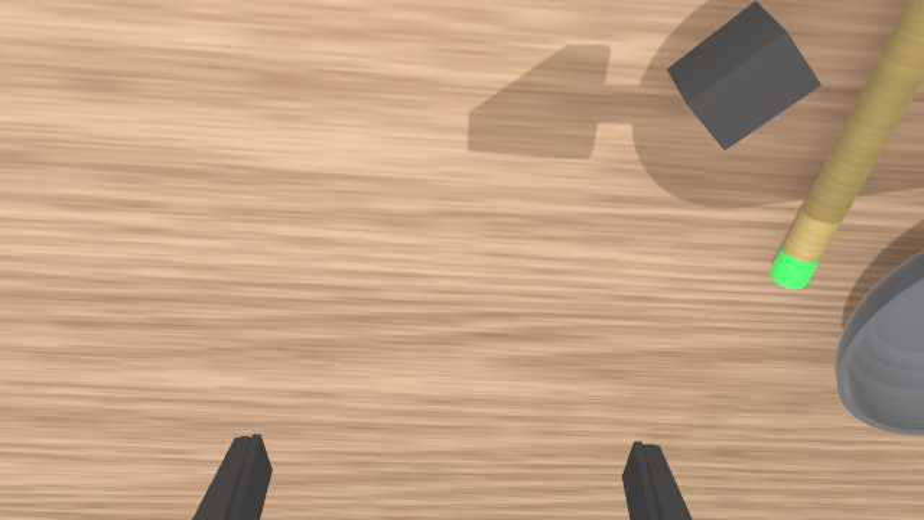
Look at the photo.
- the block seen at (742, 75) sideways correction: 8 cm to the right.
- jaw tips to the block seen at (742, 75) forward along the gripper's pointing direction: 9 cm.
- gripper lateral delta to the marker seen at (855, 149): 12 cm to the right.
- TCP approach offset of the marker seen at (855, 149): 10 cm.
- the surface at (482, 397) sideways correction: 1 cm to the right.
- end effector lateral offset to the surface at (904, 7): 13 cm to the right.
